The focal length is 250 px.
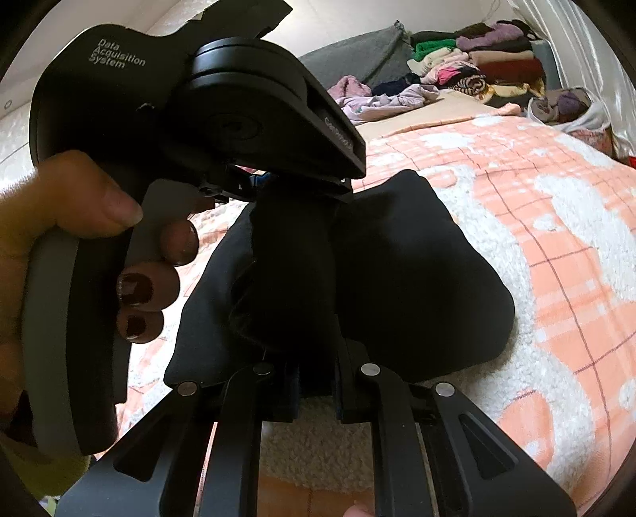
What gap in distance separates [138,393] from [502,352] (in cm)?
32.8

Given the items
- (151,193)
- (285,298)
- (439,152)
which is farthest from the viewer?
(439,152)

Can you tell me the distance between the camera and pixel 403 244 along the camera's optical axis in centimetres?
16.1

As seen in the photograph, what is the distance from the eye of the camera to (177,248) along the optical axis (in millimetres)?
71

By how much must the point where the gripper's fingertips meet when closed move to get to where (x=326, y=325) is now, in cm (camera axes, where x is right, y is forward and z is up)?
(0.3, -4.0, 1.2)

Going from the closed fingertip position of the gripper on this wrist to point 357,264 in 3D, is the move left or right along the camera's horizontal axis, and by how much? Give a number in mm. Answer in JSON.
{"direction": "right", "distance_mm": 27}

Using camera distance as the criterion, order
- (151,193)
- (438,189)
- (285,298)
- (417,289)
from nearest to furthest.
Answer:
1. (151,193)
2. (285,298)
3. (417,289)
4. (438,189)

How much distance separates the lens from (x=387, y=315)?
132 millimetres

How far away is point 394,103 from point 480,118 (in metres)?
0.41

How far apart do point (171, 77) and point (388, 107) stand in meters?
0.92

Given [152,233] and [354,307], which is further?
[354,307]

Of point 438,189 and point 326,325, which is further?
point 438,189

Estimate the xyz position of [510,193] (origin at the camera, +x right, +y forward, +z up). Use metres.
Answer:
(0.200, 0.185, 0.070)

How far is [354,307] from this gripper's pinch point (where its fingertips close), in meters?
0.03

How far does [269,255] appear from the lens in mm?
87

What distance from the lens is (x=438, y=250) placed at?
143 millimetres

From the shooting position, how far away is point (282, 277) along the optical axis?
0.09 meters

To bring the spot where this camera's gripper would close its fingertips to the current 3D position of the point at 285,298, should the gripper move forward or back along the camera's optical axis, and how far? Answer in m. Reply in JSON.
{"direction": "back", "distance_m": 0.044}

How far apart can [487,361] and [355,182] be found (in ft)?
1.04

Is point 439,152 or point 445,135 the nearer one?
point 439,152

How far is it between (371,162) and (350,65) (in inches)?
66.89

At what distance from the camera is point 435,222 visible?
0.537ft

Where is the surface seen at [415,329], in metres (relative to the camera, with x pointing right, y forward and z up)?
(0.053, 0.120, -0.037)

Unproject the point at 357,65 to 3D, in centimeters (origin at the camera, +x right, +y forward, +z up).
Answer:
(31.9, 142.4, 151.4)

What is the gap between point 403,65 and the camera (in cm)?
133.0

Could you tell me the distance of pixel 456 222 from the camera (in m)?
0.19

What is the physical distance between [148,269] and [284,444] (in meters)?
0.12
